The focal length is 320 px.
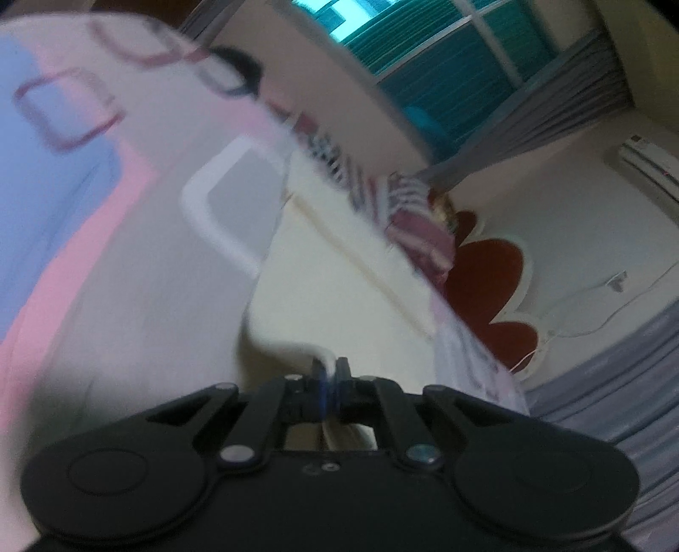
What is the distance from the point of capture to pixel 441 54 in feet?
5.14

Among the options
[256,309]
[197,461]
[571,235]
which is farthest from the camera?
[571,235]

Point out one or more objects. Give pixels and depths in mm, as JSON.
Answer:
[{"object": "bed sheet", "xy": [140, 272], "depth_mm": 172}, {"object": "red flower-shaped headboard", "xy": [488, 272], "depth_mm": 1756}, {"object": "small cream-white garment", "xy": [335, 272], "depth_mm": 376}]

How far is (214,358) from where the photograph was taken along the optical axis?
18.9 centimetres

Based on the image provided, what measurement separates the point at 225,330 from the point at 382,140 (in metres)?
2.06

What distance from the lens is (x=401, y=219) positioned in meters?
1.64

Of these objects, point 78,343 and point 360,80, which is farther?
point 360,80

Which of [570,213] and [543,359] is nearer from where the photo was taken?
[543,359]

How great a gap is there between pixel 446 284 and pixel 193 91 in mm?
1877

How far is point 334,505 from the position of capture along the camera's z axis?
4.7 centimetres

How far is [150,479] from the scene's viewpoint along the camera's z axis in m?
0.05

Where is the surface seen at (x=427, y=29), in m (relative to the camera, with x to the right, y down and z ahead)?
(0.613, -1.663, 1.469)

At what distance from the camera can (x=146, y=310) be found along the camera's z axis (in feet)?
0.54

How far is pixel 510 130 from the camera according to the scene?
1751 mm

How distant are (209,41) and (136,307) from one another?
201.0 cm

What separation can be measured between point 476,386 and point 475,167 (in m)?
1.87

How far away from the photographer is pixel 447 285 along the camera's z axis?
193.3 cm

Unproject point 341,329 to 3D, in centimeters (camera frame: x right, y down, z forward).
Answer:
(1.0, 4.3, 32.0)
